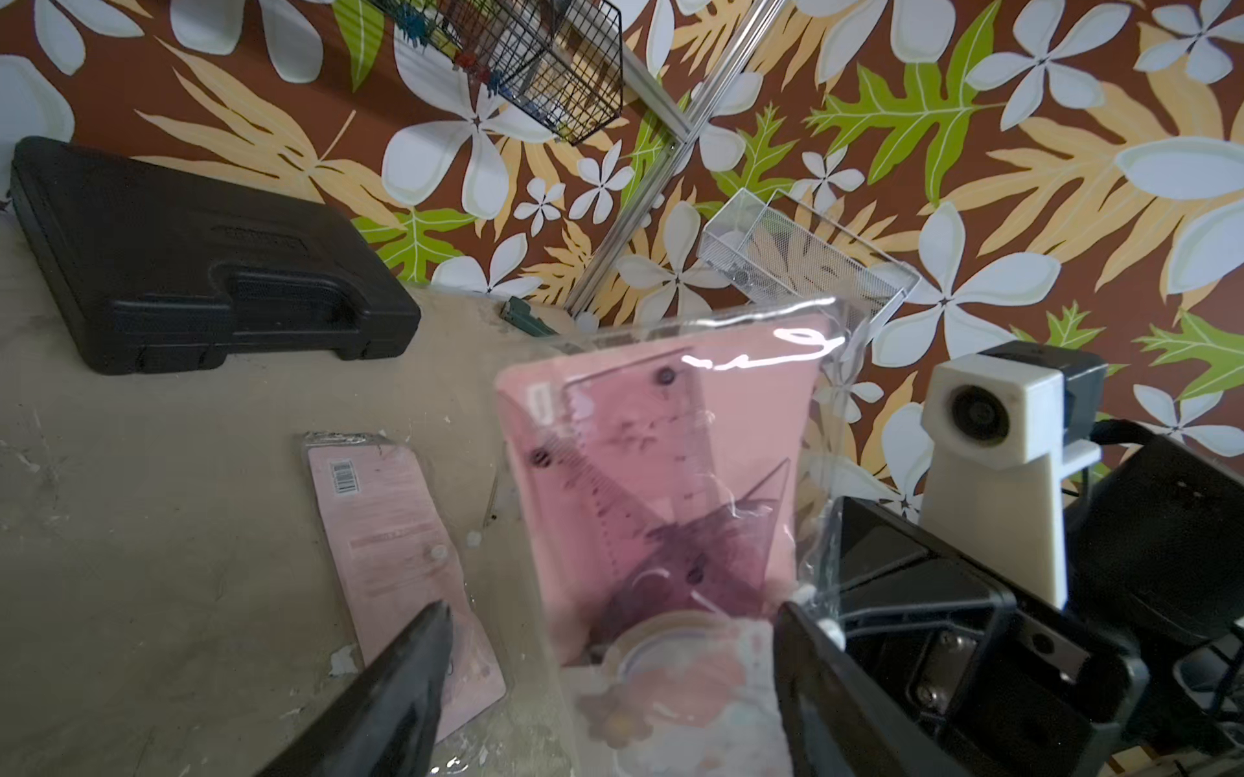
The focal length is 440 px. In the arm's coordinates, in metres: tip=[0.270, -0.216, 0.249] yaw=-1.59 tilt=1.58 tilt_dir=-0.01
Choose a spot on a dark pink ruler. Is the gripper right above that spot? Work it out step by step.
Dark pink ruler: pixel (593, 485)
Where the gripper would land: below the image
Offset right in the image ~ -0.018 m
Offset up in the image ~ 0.015 m
Image right, in the arm's axes = (cos(yaw), sin(yaw)) = (cos(-1.59), sin(-1.59)) = (-0.019, -1.000)
Image up, in the arm's axes = (-sin(yaw), cos(yaw)) = (1.000, -0.019)
Move = offset right * image right + offset up * image up = -0.018 * (-0.019, -1.000) + 0.015 * (1.000, -0.019) = (0.015, 0.018) m
Goal = tip + move = (0.270, -0.216) + (0.015, 0.018) = (0.285, -0.198) m
Length of the move = sqrt(0.015**2 + 0.018**2) = 0.023 m
Lined up (within 0.02 m)? 0.023 >= 0.02, so no
